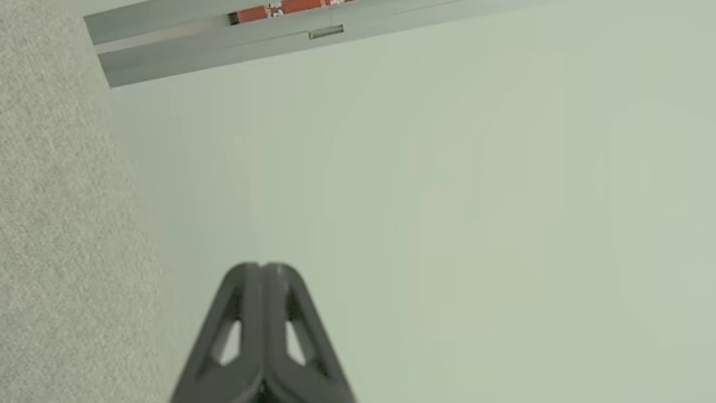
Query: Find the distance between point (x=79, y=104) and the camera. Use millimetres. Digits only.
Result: 306
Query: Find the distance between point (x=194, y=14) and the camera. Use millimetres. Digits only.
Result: 628
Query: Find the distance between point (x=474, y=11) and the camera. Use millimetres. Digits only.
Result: 639
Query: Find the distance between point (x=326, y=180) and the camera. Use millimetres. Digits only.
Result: 724
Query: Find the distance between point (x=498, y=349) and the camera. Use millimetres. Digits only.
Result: 848
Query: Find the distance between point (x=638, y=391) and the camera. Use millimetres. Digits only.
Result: 892
